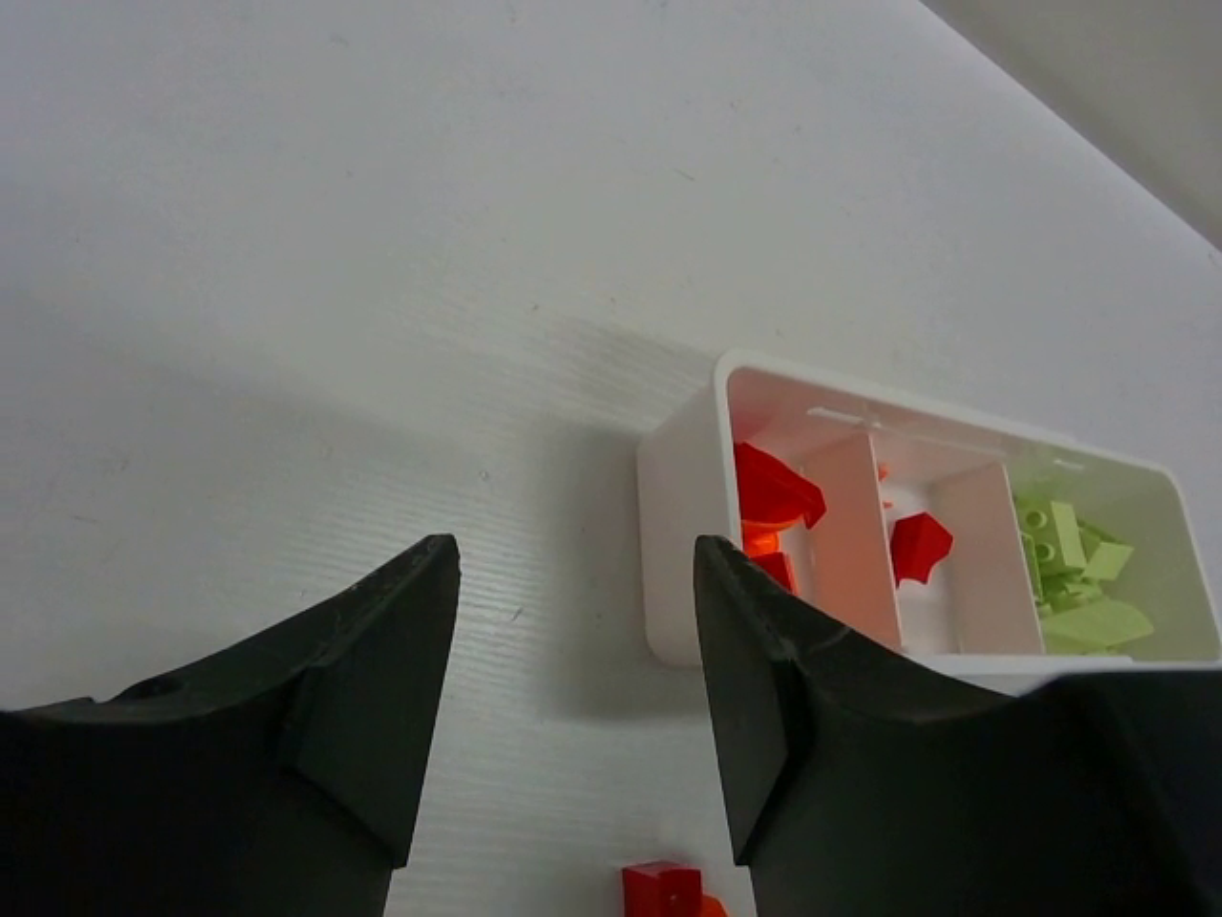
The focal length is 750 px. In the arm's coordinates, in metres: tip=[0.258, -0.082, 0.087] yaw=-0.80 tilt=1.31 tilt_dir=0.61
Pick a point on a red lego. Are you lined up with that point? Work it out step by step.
Red lego: at (923, 543)
Where the gripper would land if it went straight down: (448, 621)
Gap right in the picture ≈ 0.195 m
Gap up in the picture ≈ 0.045 m
Picture right, in the arm's axes = (cos(yaw), sin(yaw)) = (cos(-0.80), sin(-0.80)) = (0.697, -0.717)
Picture up, in the arm's axes = (-sin(yaw), cos(yaw)) = (0.717, 0.697)
Move = gap right · picture right + gap up · picture up = 0.195 · (0.697, -0.717) + 0.045 · (0.717, 0.697) = (0.168, -0.108) m
Target = tip + move = (0.258, -0.082) + (0.168, -0.108) = (0.426, -0.190) m
Distance to move = √(0.168² + (-0.108)²) = 0.200 m
Lined up (within 0.02 m)? 0.200 ≥ 0.02, so no
